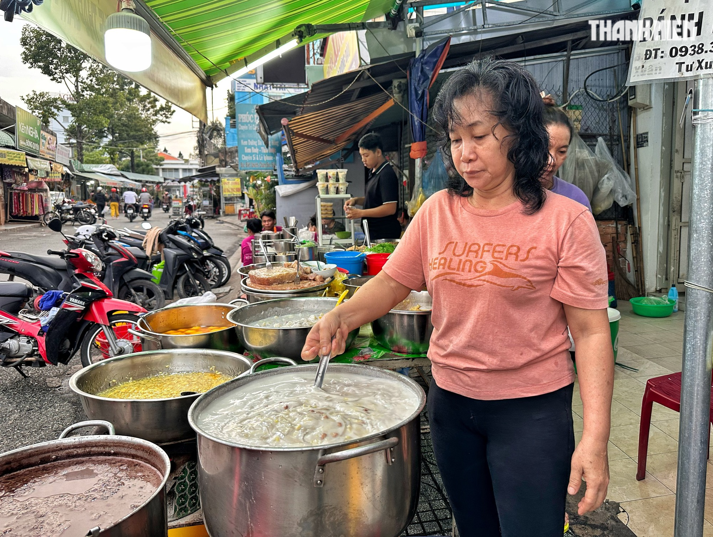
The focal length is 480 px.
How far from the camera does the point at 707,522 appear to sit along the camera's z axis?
241cm

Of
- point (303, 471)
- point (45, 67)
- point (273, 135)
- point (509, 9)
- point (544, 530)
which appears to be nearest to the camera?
point (303, 471)

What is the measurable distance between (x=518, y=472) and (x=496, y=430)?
5.1 inches

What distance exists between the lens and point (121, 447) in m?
1.28

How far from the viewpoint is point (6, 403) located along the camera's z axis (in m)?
4.24

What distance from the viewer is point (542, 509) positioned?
55.7 inches

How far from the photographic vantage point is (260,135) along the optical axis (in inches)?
427

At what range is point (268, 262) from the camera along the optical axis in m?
3.82

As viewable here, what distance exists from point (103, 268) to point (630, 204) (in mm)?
7318

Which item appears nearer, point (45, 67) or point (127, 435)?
point (127, 435)

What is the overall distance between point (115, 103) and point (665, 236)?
3675 cm

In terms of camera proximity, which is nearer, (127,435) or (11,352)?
(127,435)

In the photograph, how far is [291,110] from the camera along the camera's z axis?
7.21m

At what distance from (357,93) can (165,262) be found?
3.96m

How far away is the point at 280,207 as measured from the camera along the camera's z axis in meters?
12.9

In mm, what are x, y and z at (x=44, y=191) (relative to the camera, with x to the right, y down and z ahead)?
(-16176, -3996, 24688)

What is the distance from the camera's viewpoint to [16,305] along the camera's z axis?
4.87m

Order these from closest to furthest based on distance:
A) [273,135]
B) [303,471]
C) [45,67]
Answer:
[303,471] → [273,135] → [45,67]

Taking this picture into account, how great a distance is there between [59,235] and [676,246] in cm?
1809

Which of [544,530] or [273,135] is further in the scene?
[273,135]

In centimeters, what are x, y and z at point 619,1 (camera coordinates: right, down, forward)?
(346, -351, 627)

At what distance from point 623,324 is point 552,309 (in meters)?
5.40

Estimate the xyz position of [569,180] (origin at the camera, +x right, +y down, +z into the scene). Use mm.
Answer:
(2768, -1136, 6188)
